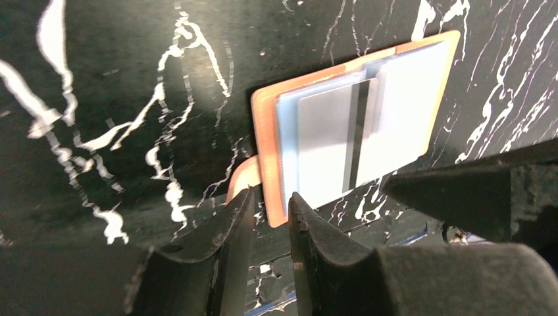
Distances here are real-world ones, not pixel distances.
distance from pixel (487, 145) to pixel (112, 106) ... 38.3 cm
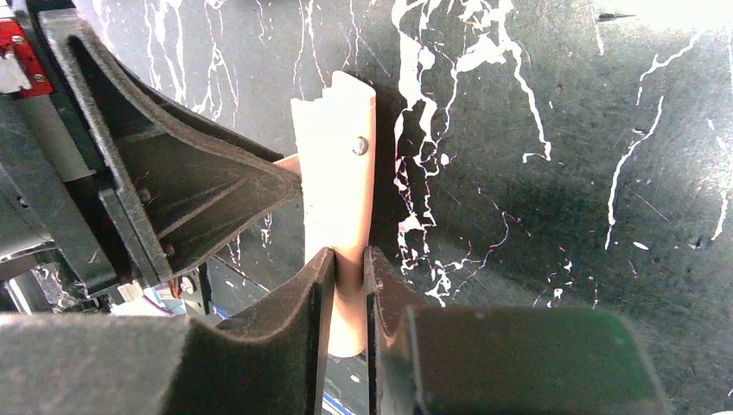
distance from pixel (532, 138) to pixel (627, 228) ... 4.6 cm
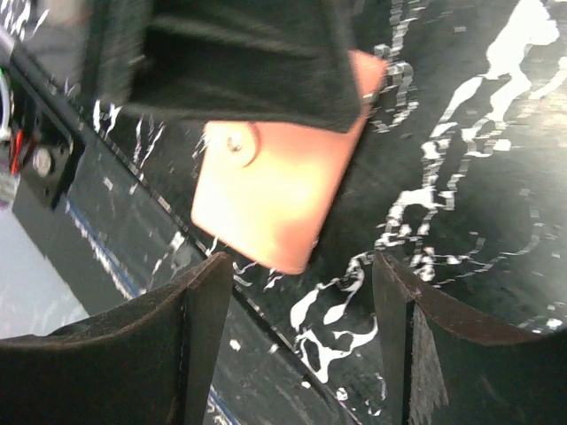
distance from pixel (109, 221) to pixel (420, 210) ... 22.6 cm
